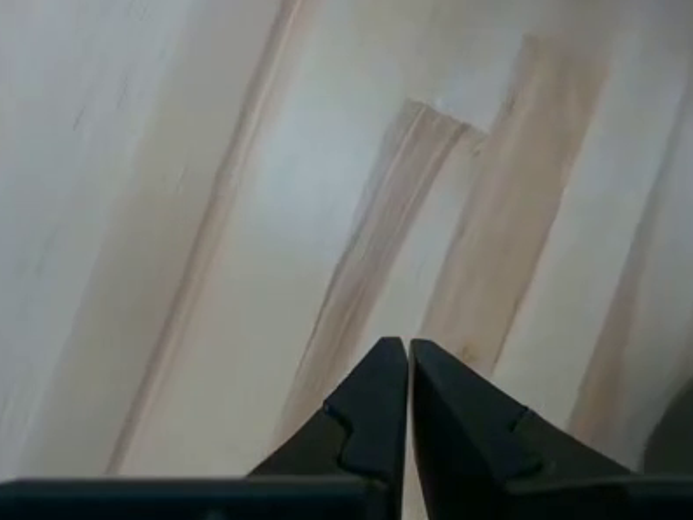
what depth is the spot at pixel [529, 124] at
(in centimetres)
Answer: 24.7 cm
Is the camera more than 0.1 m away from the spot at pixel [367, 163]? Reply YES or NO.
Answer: YES
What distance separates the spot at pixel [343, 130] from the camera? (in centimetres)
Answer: 22.8 cm
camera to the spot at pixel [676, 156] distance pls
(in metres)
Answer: 0.267 m
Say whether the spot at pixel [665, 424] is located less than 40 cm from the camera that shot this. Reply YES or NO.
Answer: YES
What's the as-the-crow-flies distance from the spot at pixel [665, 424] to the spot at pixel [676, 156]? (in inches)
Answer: 4.9 in
